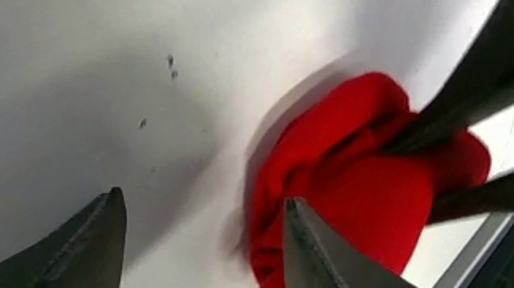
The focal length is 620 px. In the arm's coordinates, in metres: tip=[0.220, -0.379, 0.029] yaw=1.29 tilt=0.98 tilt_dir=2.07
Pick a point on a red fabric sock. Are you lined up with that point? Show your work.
Red fabric sock: pixel (375, 195)
Spot straight below the gripper: (152, 190)
Error right in the picture ≈ 0.054 m
Error up in the picture ≈ -0.007 m
Picture right, in the arm's axes = (cos(yaw), sin(yaw)) = (cos(1.29), sin(1.29)) = (0.277, 0.961)
Picture up, in the arm's axes = (-sin(yaw), cos(yaw)) = (-0.961, 0.277)
Move = error right · picture right + error up · picture up = 0.054 · (0.277, 0.961) + (-0.007) · (-0.961, 0.277) = (0.022, 0.050) m
New position = tip + move = (0.220, -0.379) + (0.022, 0.050) = (0.242, -0.329) m
Length of the move = √(0.022² + 0.050²) = 0.055 m
Lined up (within 0.02 m)? 0.055 ≥ 0.02, so no
